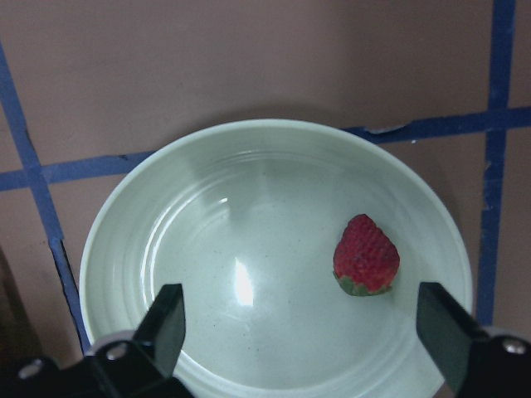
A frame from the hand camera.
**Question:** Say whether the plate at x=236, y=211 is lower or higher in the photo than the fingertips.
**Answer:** In the photo, the plate at x=236, y=211 appears higher than the fingertips.

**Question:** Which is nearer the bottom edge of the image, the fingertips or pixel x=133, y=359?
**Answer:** Pixel x=133, y=359 is closer to the bottom edge than the fingertips.

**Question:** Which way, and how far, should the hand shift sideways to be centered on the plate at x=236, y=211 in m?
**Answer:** My estimate is 0.031 m left.

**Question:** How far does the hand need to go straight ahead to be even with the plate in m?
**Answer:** The plate is 0.046 m ahead.

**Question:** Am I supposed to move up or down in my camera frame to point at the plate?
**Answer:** Up, in the image.

